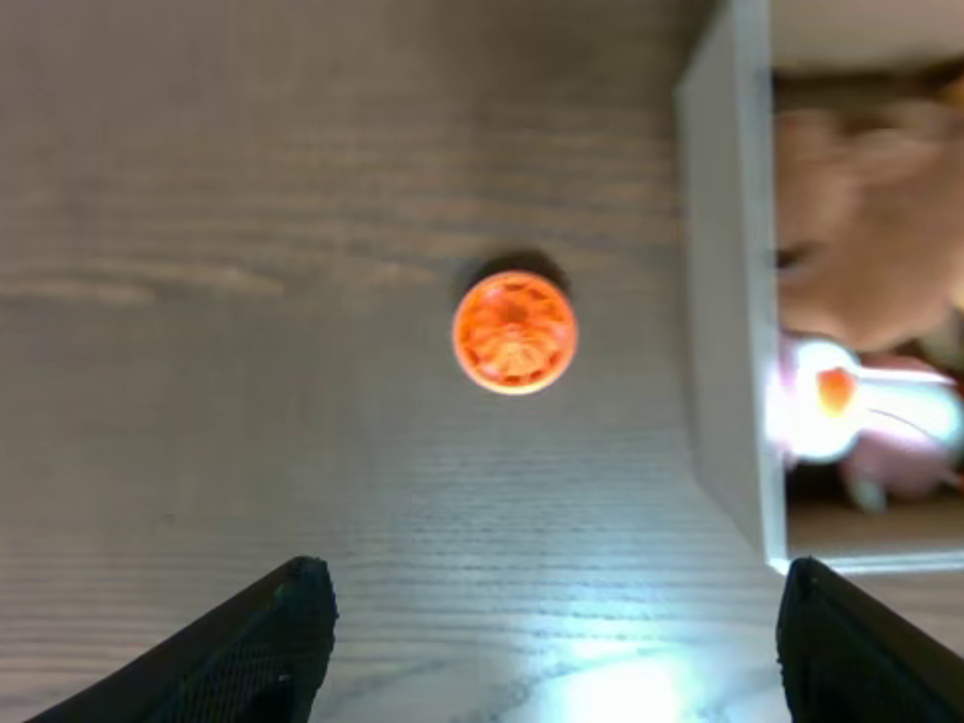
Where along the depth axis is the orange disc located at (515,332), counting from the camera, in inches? 10.8in
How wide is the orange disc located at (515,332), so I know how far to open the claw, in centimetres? 5.2cm
